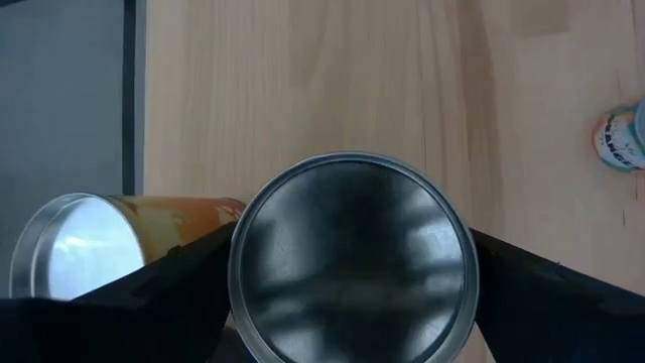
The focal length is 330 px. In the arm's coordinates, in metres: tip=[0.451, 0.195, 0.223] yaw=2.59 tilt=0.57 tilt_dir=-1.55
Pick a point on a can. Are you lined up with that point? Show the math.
Can: pixel (619, 130)
Spot straight below the gripper: (354, 241)
Offset right in the picture ~ 0.162 m
Offset up in the picture ~ 0.078 m
Picture right, in the arm's axes = (cos(yaw), sin(yaw)) = (cos(2.59), sin(2.59)) = (-0.852, 0.524)
Picture up, in the arm's axes = (-sin(yaw), cos(yaw)) = (-0.524, -0.852)
Move = offset right * picture right + offset up * picture up = 0.162 * (-0.852, 0.524) + 0.078 * (-0.524, -0.852) = (-0.179, 0.018) m
New position = tip + move = (0.451, 0.195) + (-0.179, 0.018) = (0.272, 0.213) m
Distance to move = sqrt((-0.179)**2 + 0.018**2) = 0.180 m
Lined up (within 0.02 m)? 0.180 >= 0.02, so no
